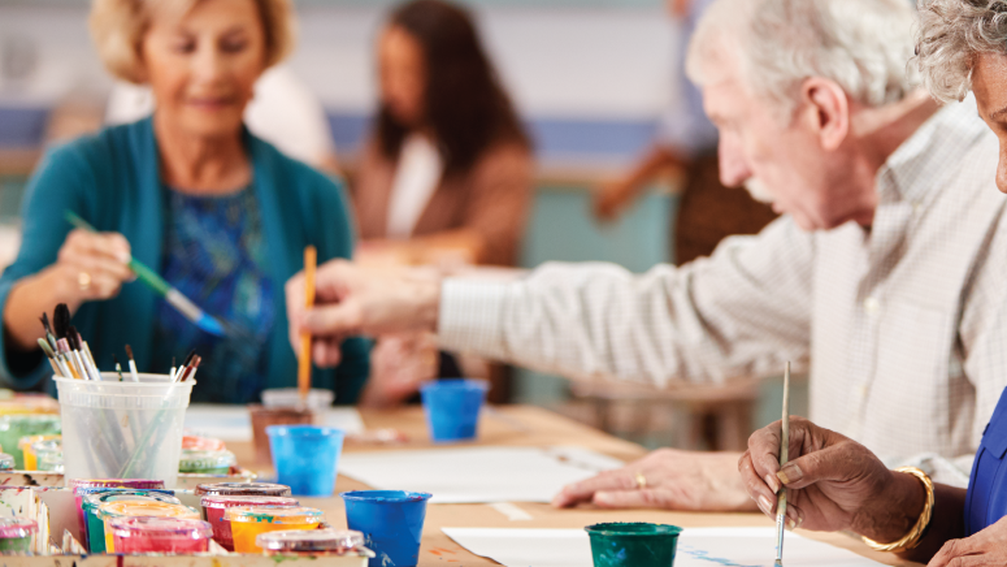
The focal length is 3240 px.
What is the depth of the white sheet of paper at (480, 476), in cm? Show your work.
Endpoints: (338, 469), (621, 466)
Real span ≈ 22.2 cm
Span in pixels = √((621 − 338)² + (469 − 466)²) = 283 px
Depth = focal length × real span ÷ span in pixels = 3240 × 22.2 ÷ 283 = 254.2 cm
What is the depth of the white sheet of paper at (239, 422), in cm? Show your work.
Endpoints: (184, 421), (363, 424)
Real span ≈ 15.3 cm
Span in pixels = √((363 − 184)² + (424 − 421)²) = 179 px
Depth = focal length × real span ÷ span in pixels = 3240 × 15.3 ÷ 179 = 276.9 cm
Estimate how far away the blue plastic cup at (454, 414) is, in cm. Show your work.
Endpoints: (420, 390), (487, 390)
Real span ≈ 5.6 cm
Span in pixels = 487 − 420 = 67 px
Depth = focal length × real span ÷ span in pixels = 3240 × 5.6 ÷ 67 = 270.8 cm
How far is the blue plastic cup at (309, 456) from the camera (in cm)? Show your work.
Endpoints: (266, 432), (344, 432)
Real span ≈ 5.7 cm
Span in pixels = 344 − 266 = 78 px
Depth = focal length × real span ÷ span in pixels = 3240 × 5.7 ÷ 78 = 236.8 cm
